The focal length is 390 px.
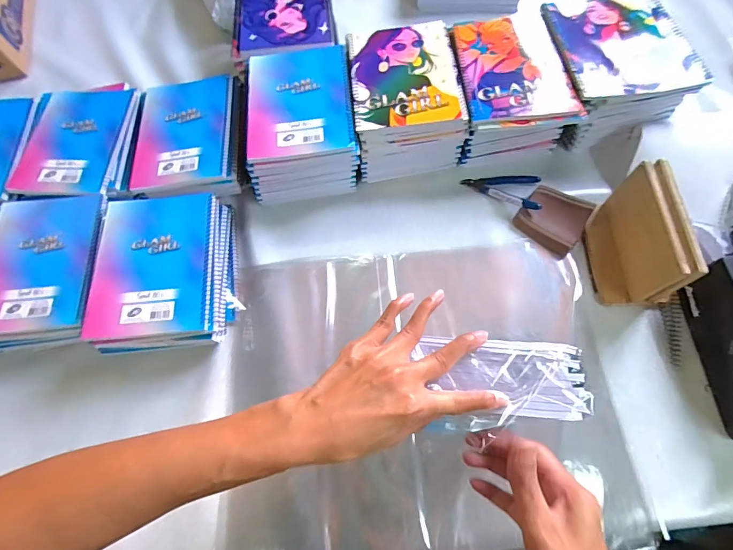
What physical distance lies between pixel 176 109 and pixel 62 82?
349 millimetres

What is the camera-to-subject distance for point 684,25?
28.98 inches

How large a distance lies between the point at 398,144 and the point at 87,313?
46.2 centimetres

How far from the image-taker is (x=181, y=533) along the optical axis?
46.4cm

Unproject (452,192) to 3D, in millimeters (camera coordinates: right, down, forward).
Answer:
(139, -133, 635)

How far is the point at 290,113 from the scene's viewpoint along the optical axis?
56.4 centimetres

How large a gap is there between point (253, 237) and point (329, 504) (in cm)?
38.8

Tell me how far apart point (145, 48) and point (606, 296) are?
3.212ft

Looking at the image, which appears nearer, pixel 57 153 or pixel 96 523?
pixel 96 523

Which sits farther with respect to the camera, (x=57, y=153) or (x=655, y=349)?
(x=57, y=153)

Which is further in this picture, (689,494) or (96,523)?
(689,494)

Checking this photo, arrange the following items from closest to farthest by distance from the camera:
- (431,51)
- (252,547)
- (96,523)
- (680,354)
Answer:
(96,523), (252,547), (680,354), (431,51)

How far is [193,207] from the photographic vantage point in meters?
0.547

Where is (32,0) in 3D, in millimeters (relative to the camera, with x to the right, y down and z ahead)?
(-729, -600, 856)

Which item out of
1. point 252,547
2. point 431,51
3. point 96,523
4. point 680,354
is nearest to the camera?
point 96,523

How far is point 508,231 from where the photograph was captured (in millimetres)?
602

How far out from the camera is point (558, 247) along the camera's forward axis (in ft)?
1.878

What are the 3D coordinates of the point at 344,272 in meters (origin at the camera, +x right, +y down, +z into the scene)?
(-0.033, -0.004, 0.590)

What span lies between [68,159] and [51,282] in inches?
8.24

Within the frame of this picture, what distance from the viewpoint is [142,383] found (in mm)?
532

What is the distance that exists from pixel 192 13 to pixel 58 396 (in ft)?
2.572

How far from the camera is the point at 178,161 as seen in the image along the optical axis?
0.595 metres

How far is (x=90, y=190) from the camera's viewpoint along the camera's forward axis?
1.917 ft
